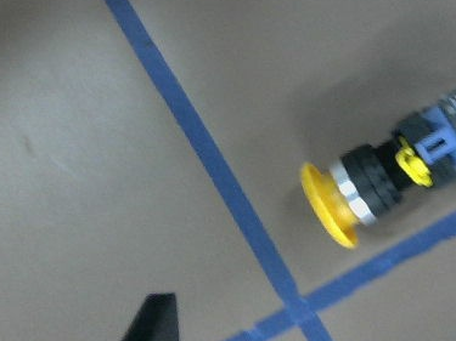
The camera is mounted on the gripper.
[INFO] the yellow cap at 335,214 distance (gripper tips) (cm): 9.8
